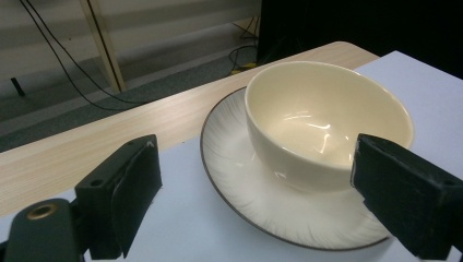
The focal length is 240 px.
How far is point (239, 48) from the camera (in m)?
1.760
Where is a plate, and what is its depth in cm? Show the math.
Location: (320, 221)
Edges: (207, 120), (349, 249)
Span in pixels = sqrt((349 - 207)^2 + (249 - 120)^2) = 192 px
Actual span ≈ 14.6 cm
Distance = focal length * actual span / span in pixels = 240 * 14.6 / 192 = 18.2 cm
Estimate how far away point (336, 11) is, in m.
0.852
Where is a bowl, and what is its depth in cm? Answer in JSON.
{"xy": [316, 104], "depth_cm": 23.0}
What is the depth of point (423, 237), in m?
0.066
